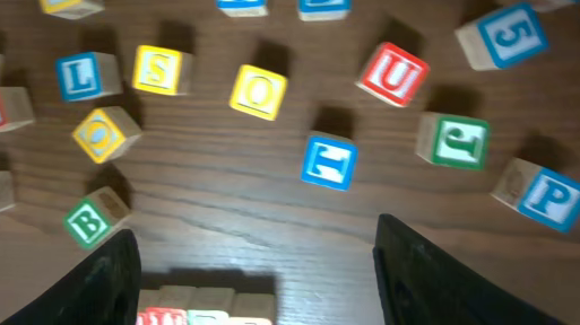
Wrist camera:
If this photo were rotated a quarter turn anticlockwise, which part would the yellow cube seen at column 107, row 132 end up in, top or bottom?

bottom

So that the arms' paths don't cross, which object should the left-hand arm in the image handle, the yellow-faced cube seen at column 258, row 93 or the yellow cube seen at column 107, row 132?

the yellow cube

